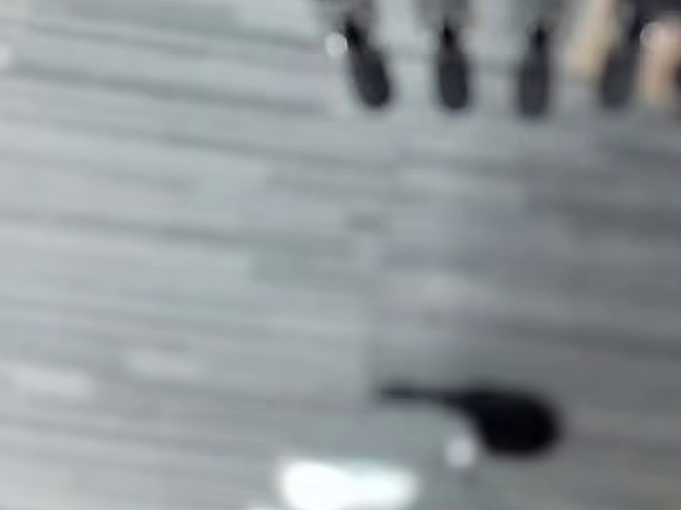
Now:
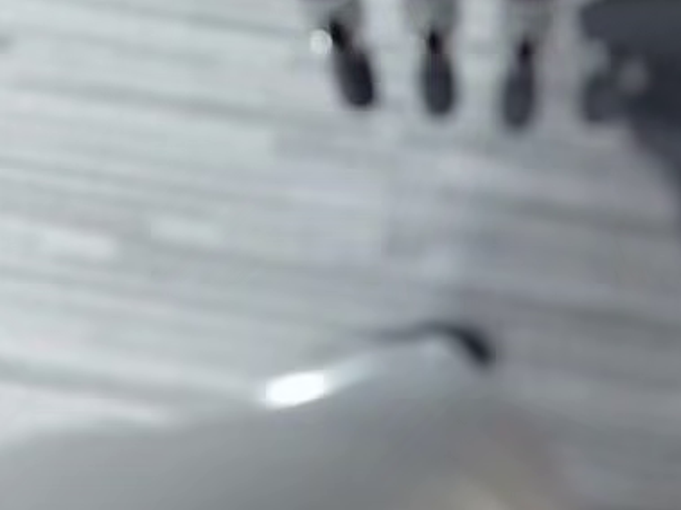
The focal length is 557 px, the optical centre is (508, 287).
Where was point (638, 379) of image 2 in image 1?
[596, 485]
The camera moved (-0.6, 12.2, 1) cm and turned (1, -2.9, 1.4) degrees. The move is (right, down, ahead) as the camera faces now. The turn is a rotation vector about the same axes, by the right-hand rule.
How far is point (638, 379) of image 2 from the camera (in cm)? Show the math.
Match in image 1: (596, 485)
Lens distortion: small
Corrected for the turn = (596, 485) rotated by (-1, 2.9, -1.4) degrees = (631, 495)
Parallax in y = 495 - 379 = 116 px
Pixels from centre = 495 - 287 = 208 px
Depth = (focal length · move down - pixels from centre · move ahead) / parallax = (557 · 12.2 - 208 · 1) / 116 = (6795.4 - 208) / 116 = 6587.4 / 116 = 56.8 cm
